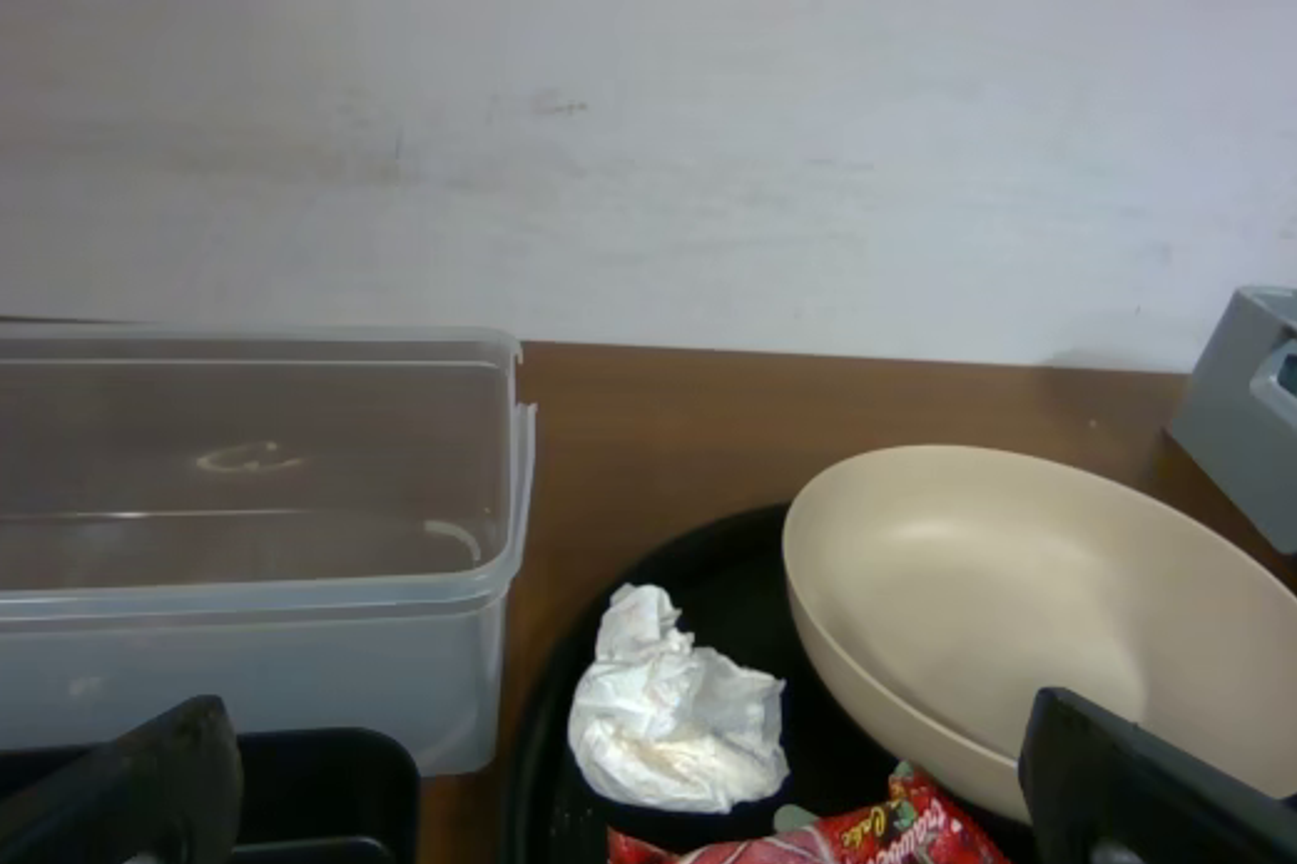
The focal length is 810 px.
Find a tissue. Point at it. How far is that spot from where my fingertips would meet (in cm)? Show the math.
Where the fingertips would meet: pixel (635, 735), depth ≈ 9.5 cm
Tissue: pixel (675, 720), depth ≈ 28.8 cm
Ahead = object depth - fingertip depth = 28.8 - 9.5 = 19.3 cm
Right of the fingertips ≈ 1.2 cm
Down from the fingertips ≈ 6.3 cm
Total distance = sqrt(ahead^2 + right^2 + down^2) = sqrt(19.3^2 + 1.2^2 + 6.3^2) = 20.3 cm
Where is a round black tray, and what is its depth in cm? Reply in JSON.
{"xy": [715, 568], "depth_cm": 38.7}
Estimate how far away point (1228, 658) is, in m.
0.34
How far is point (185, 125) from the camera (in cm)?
54.5
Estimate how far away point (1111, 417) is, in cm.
58.0
